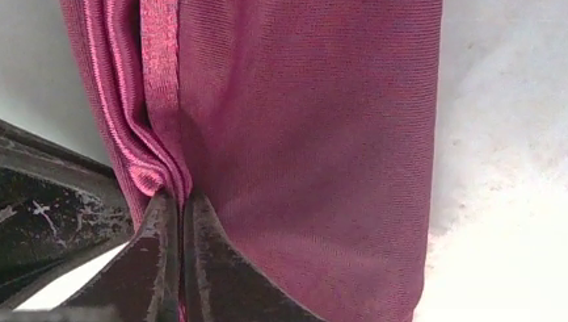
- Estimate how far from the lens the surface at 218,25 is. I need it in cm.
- Around 12.6 centimetres.
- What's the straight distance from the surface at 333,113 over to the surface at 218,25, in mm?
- Roughly 32 millimetres.
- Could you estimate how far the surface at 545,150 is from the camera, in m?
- I'd say 0.130 metres.
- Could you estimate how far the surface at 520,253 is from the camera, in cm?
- Depth: 14.0 centimetres.
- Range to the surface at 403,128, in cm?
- I'd estimate 12.7 centimetres.
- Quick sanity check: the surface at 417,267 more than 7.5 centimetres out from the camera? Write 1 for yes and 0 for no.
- 1
